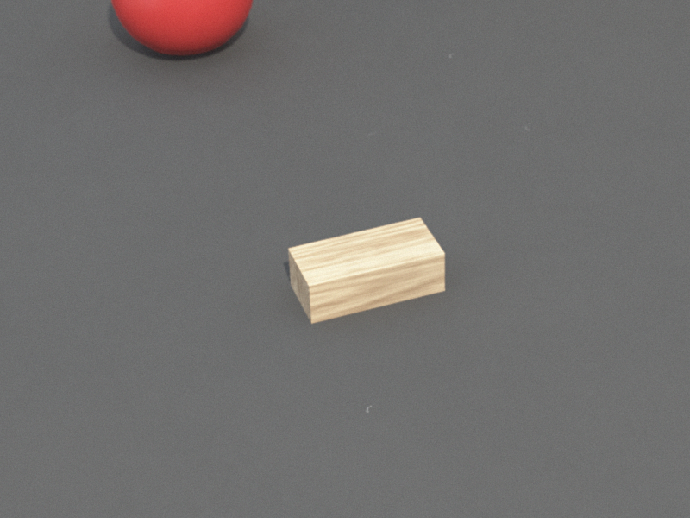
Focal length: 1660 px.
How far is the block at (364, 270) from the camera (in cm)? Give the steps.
True span ≈ 5.5 cm
Edge pixels: (292, 287), (442, 252)
Span in the image = √((442 − 292)² + (287 − 252)²) = 154 px
Distance from the camera = focal length × true span ÷ span in the image = 1660 × 5.5 ÷ 154 = 59.3 cm
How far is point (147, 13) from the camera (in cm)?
71.0
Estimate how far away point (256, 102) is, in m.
0.707
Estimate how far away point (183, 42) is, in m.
0.718
